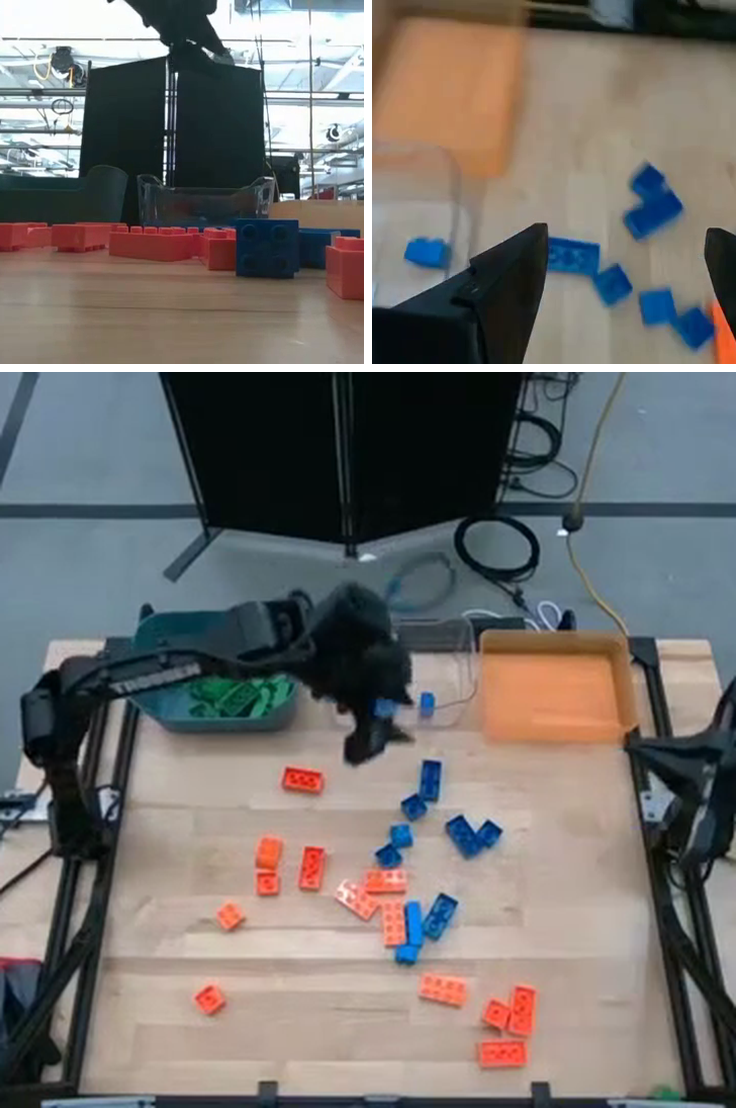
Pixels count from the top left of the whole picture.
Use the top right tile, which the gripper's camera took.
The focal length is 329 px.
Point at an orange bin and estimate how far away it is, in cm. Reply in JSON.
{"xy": [443, 86], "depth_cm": 41.6}
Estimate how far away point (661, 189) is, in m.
0.379
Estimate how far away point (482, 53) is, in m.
0.444
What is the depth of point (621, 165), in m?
0.407
